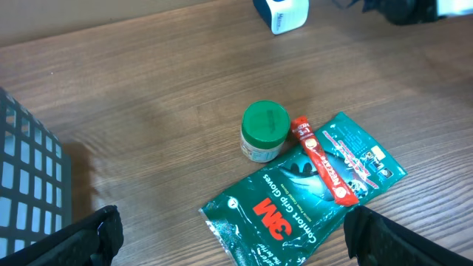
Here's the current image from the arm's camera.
[request] Say the gripper slides left. Does it end up farther from the green lid? (Y/N)
[reply] Y
[request] Quick one: is the green pouch right or left of the gripper in the frame?
[reply] right
[request] In the wrist camera image, which vertical direction is the green lid from the green pouch? Reply with down or up.
[reply] up
